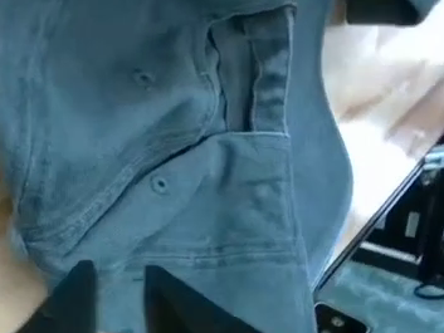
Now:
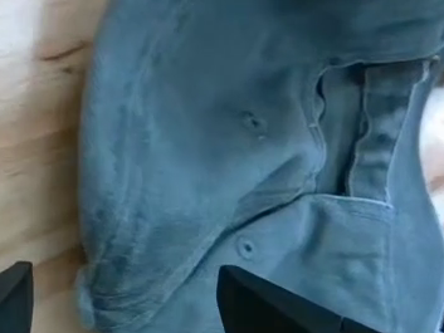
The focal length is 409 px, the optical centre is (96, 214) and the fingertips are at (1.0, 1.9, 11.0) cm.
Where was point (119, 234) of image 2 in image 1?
[30, 178]
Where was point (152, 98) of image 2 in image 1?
[50, 67]
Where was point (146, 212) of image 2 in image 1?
[49, 159]
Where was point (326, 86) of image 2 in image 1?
[217, 37]
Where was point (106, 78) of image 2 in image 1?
[0, 56]
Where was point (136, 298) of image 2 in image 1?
[56, 229]
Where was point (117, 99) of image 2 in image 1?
[15, 72]
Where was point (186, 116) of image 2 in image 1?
[84, 78]
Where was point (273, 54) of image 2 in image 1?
[160, 16]
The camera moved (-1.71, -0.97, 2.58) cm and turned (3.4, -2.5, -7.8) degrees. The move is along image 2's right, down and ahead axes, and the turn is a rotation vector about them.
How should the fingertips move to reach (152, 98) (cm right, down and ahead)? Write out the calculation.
Same point in image 1: (50, 67)
Lens distortion: small
With the camera's turn undone = (50, 67) rotated by (-3.4, 2.5, 7.8) degrees = (87, 91)
Shift in x = 87 − 152 = -65 px
Pixels from centre = 87 − 96 = -9 px
Depth = (focal length × move right − pixels from centre × move ahead) / shift = (409 × (-1.71) − (-9) × 2.58) / (-65) = (-699.39 − (-23.22)) / (-65) = -676.17 / (-65) = 10.4 cm
Right of the camera = (x − centre x) × depth / focal length = (152 − 96) × 10.4 / 409 = 1.4 cm
Down from the camera = (y − centre y) × depth / focal length = (98 − 214) × 10.4 / 409 = -2.9 cm
Offset = (right, down, depth) − fingertips = (1.4, -2.9, 10.4) − (1.0, 1.9, 11.0) = (0.4, -4.8, -0.6) cm
Between the fingers? no
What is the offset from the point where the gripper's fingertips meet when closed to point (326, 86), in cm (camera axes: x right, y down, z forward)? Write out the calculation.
Same point in image 1: (217, 37)
Lens distortion: small
With the camera's turn undone = (217, 37) rotated by (-3.4, 2.5, 7.8) degrees = (255, 82)
Shift in x = 255 − 326 = -71 px
Pixels from centre = 255 − 96 = 159 px
Depth = (focal length × move right − pixels from centre × move ahead) / shift = (409 × (-1.71) − 159 × 2.58) / (-71) = (-699.39 − 410.22) / (-71) = -1109.61 / (-71) = 15.6 cm
Right of the camera ≈ 8.9 cm
Down from the camera ≈ -5.0 cm
Offset = (right, down, depth) − fingertips = (8.9, -5.0, 15.6) − (1.0, 1.9, 11.0) = (7.9, -6.9, 4.6) cm
Between the fingers? no
